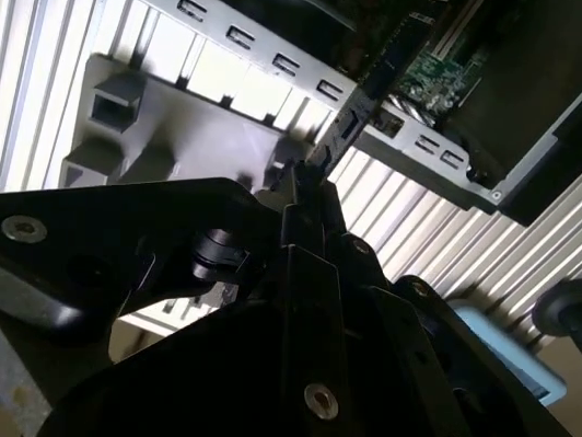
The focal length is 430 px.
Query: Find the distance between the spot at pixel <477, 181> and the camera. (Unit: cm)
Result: 21.7
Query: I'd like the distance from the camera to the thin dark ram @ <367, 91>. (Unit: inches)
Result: 6.0
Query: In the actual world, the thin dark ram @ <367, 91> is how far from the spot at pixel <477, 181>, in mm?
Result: 97
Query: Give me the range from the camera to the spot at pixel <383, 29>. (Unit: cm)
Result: 32.3
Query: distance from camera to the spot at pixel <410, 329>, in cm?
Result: 8.8
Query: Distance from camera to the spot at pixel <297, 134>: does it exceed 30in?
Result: no
